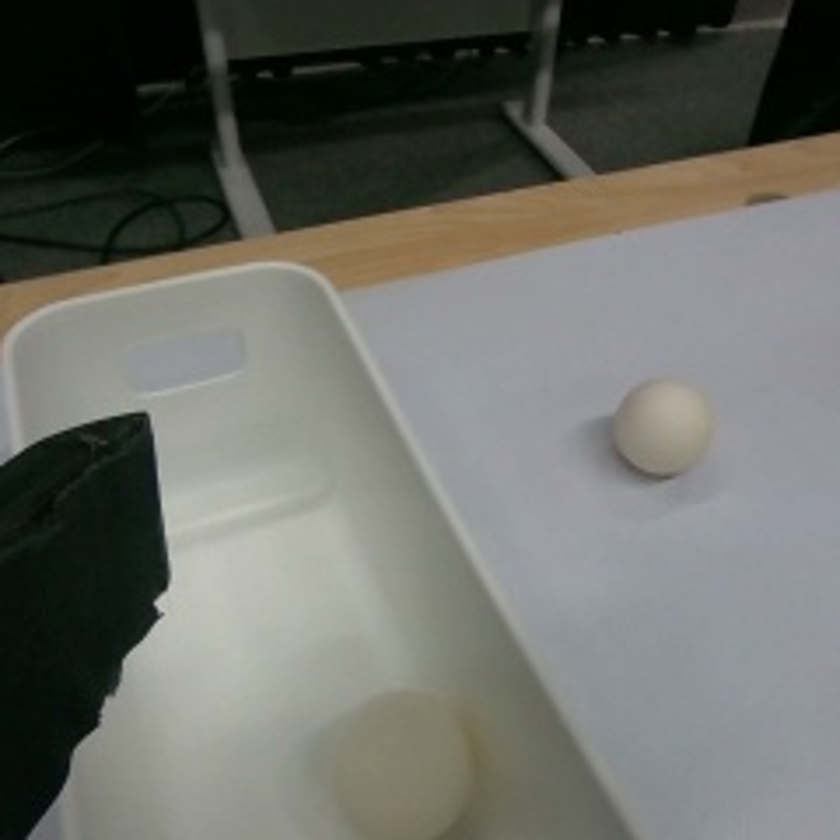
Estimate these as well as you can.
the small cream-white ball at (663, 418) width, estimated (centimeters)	4
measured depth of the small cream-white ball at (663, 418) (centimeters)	30
